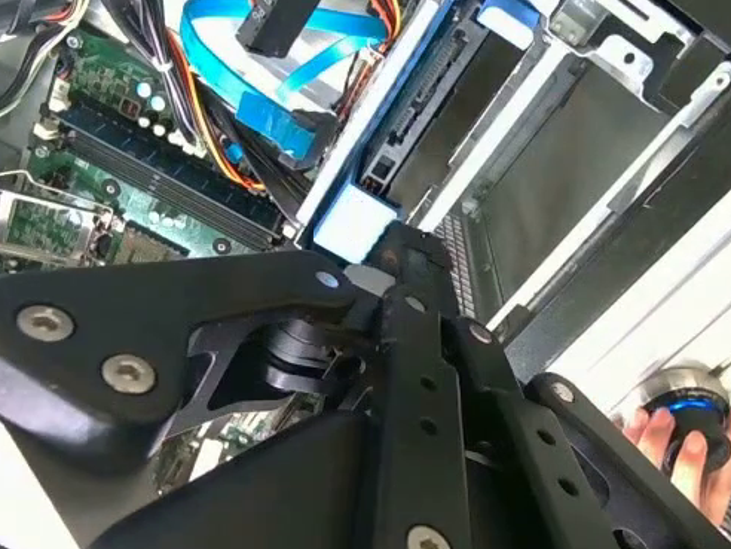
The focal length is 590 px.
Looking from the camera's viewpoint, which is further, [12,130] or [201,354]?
[12,130]

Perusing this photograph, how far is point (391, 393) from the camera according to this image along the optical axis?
85 millimetres

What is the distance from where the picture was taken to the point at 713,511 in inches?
16.93

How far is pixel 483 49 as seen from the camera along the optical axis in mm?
180

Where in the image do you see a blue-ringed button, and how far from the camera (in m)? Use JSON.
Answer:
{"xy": [676, 392], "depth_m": 0.416}

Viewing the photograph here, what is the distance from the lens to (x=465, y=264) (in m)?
0.303

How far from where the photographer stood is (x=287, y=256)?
113 millimetres

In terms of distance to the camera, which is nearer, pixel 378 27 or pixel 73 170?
pixel 378 27

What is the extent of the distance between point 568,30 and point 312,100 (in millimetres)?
181

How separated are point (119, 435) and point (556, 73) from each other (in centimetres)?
31.6

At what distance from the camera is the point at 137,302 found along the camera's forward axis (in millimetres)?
82

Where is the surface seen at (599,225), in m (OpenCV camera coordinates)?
(0.076, -0.016, 0.191)

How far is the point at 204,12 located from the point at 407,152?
0.080 metres

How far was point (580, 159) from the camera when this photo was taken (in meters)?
0.262

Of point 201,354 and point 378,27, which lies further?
point 378,27

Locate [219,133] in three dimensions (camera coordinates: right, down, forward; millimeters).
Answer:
(-72, -70, 295)

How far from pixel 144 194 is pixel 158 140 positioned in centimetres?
4.3

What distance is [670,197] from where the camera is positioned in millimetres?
177
